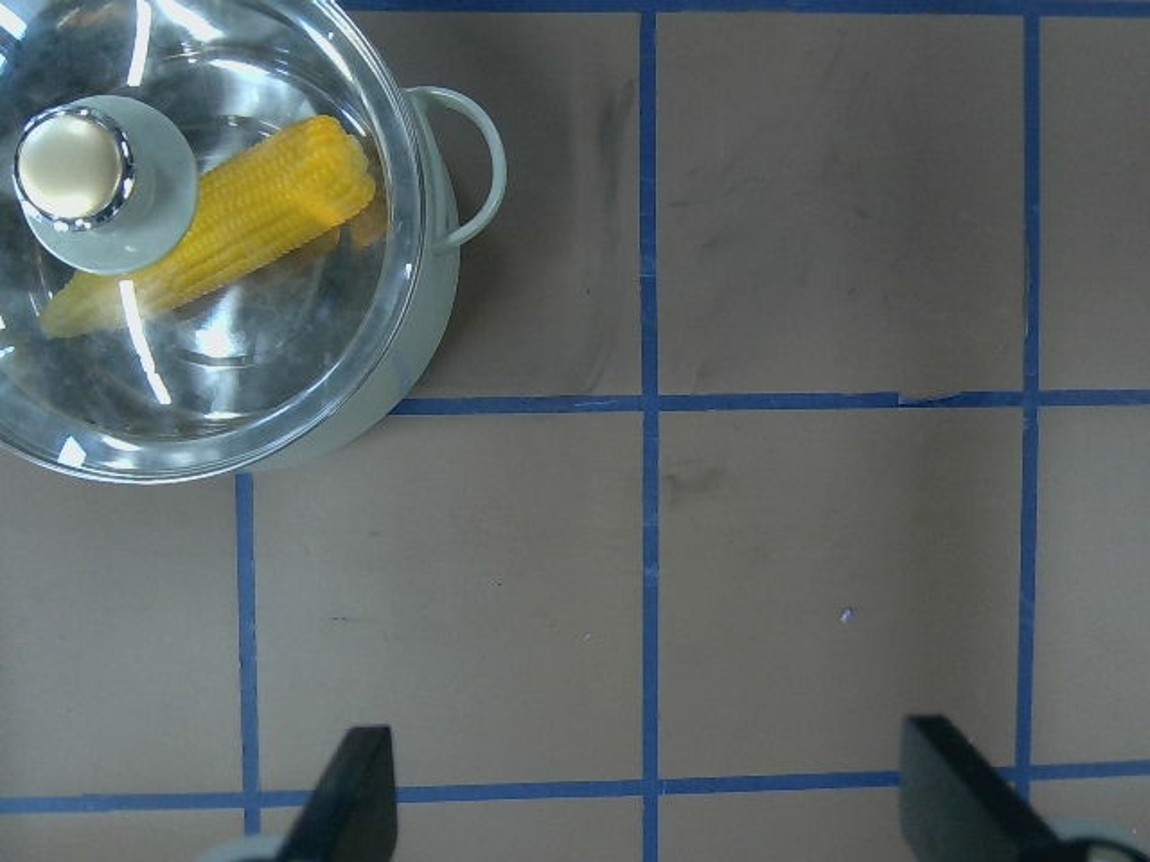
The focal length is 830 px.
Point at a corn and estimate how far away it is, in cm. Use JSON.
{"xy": [290, 189], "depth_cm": 39.3}
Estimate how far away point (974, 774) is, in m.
0.120
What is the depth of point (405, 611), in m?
0.501
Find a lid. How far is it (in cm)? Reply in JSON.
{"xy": [105, 205], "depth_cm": 29.3}
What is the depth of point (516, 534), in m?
0.502
